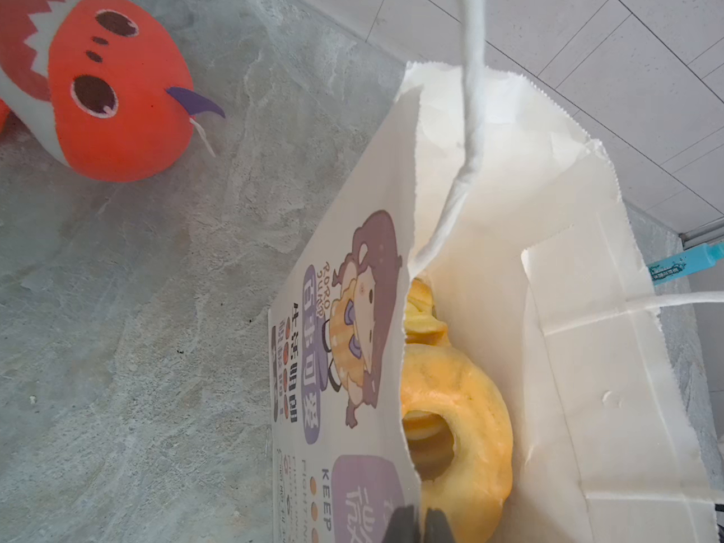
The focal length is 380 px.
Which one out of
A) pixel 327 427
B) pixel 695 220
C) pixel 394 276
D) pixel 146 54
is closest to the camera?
pixel 394 276

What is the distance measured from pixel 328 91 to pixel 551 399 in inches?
16.35

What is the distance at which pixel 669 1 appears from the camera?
45.3 centimetres

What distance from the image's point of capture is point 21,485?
264 millimetres

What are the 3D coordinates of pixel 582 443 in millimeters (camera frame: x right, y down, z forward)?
(106, 77, 161)

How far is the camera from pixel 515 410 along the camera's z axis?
200 mm

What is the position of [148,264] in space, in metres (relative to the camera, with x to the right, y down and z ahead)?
(-0.171, -0.003, 0.338)

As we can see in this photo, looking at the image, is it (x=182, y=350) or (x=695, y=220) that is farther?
(x=695, y=220)

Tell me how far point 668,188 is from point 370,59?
626 millimetres

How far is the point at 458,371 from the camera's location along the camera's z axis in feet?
0.628

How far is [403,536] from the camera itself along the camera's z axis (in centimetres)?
7.5

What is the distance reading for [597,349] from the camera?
0.519 ft

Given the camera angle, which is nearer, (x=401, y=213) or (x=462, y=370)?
(x=401, y=213)

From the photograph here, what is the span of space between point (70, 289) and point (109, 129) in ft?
0.380

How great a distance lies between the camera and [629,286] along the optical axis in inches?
5.84

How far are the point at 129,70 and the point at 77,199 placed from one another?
11.0cm

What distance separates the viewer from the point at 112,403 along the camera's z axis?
29.6cm

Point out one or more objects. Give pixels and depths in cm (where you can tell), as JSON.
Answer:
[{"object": "white paper bag", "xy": [347, 360], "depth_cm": 14.2}, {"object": "red plush fish", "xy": [67, 80], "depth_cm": 27.5}, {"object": "ring donut", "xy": [452, 435]}]
